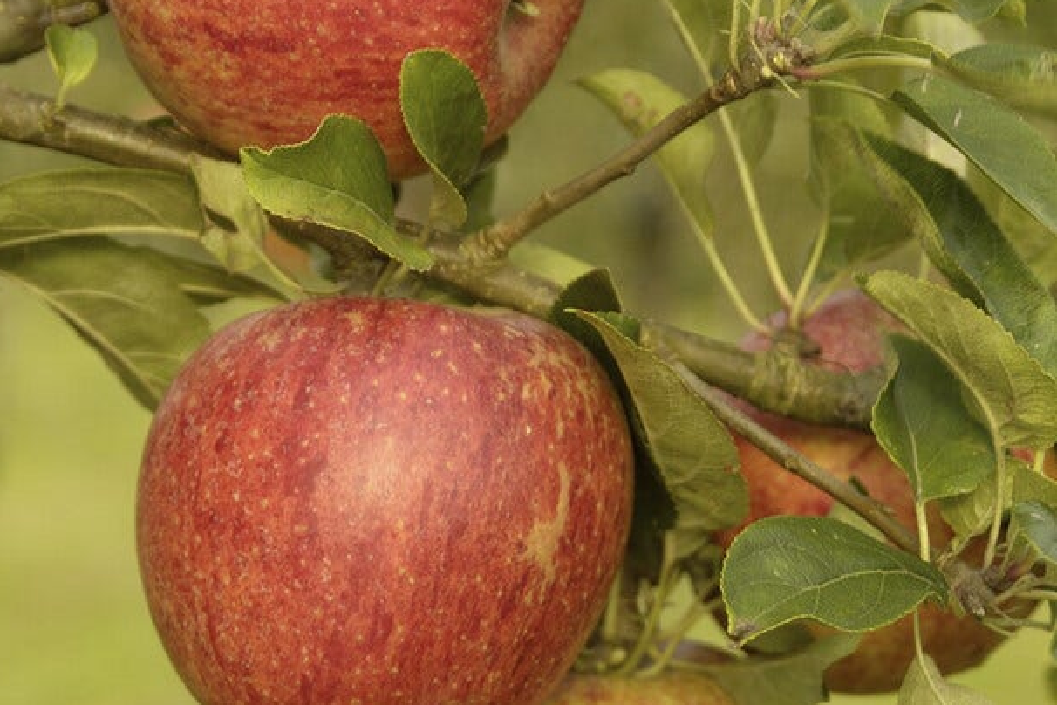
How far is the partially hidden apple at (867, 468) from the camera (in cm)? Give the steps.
Edges: (821, 302), (951, 677)
Real size ≈ 6.2 cm
Size in the image = sqrt((951 - 821)^2 + (677 - 302)^2) = 397 px
Focal length ≈ 7690 px
Distance from the camera = focal length * real size / size in the image = 7690 * 6.2 / 397 = 120.1 cm
